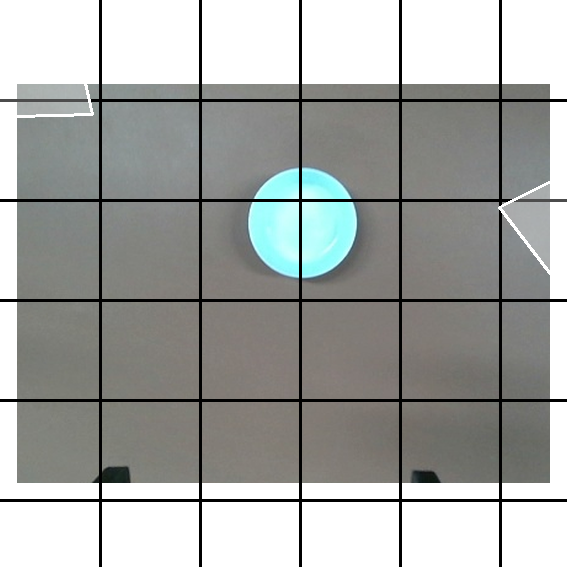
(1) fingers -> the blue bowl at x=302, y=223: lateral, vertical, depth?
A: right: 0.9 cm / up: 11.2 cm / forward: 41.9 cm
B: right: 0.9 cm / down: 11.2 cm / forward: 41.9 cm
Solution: A
